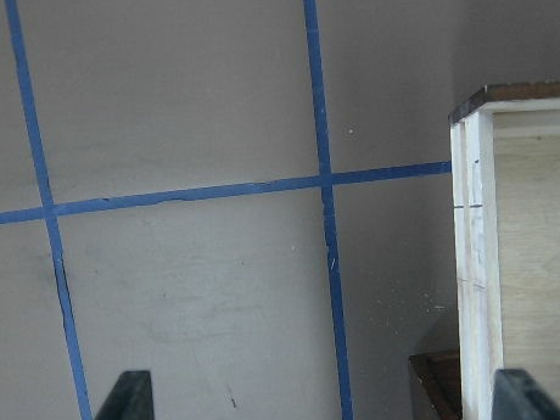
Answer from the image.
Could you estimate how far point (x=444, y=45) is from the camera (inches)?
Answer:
I'd say 18.1 inches.
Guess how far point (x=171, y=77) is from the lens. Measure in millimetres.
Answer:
Approximately 467 millimetres.
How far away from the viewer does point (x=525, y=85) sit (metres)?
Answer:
It's roughly 0.308 metres from the lens.
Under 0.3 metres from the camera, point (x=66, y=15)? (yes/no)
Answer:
no
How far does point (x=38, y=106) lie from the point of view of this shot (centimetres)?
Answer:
47.2 centimetres.
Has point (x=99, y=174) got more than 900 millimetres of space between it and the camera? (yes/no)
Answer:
no
